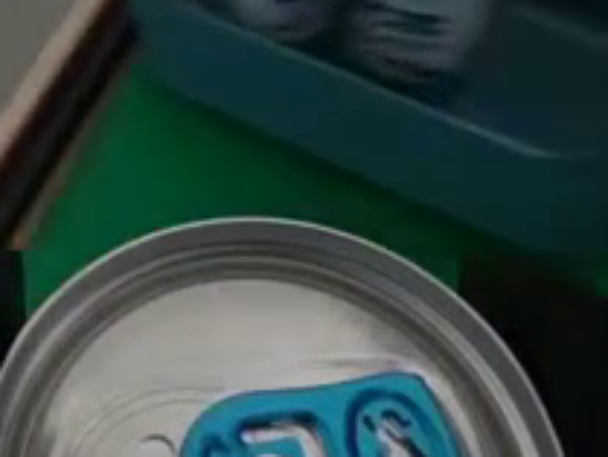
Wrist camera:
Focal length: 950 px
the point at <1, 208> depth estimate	0.40 meters.
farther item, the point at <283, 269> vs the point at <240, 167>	The point at <240, 167>.
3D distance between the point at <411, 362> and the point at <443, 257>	0.33 meters.
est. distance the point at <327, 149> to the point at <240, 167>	0.04 meters.
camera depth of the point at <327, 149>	0.42 meters.
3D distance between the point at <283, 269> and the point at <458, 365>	0.02 meters.
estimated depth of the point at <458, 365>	0.10 meters.
